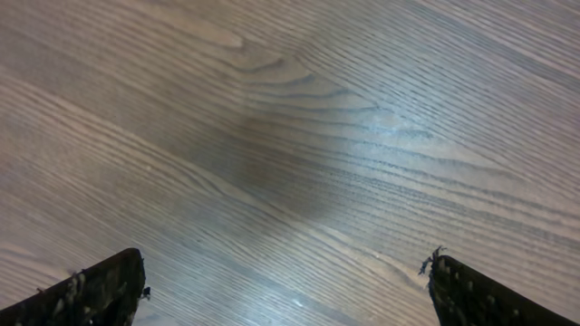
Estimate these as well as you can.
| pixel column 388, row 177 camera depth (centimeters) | 26.7 |
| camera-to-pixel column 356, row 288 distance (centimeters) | 28.4 |
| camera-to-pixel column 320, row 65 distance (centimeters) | 25.7 |
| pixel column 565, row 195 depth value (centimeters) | 25.9 |
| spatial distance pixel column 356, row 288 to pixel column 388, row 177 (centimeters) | 11.2 |
